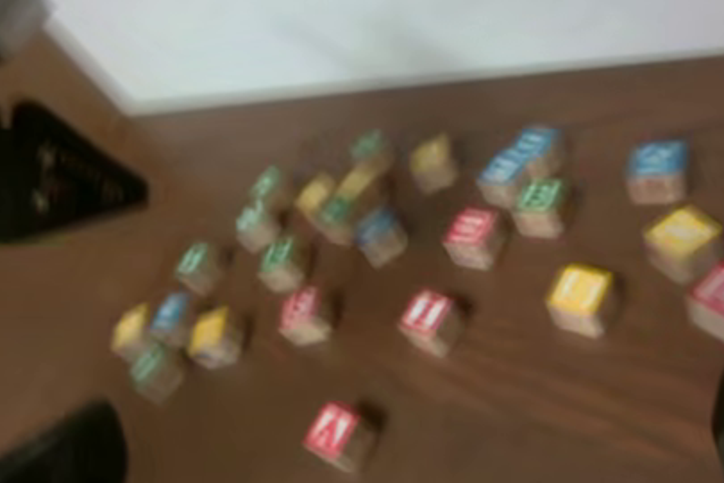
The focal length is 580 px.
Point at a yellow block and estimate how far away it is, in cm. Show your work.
Location: (580, 290)
Endpoints: (556, 281), (603, 297)
Size in pixels = sqrt((603 - 556)^2 + (297 - 281)^2) = 50 px
Real size: about 3.1 cm
Distance from the camera = focal length * real size / size in pixels = 580 * 3.1 / 50 = 36.0 cm
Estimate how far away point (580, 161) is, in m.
0.480
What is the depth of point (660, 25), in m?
0.499
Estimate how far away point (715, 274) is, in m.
0.341
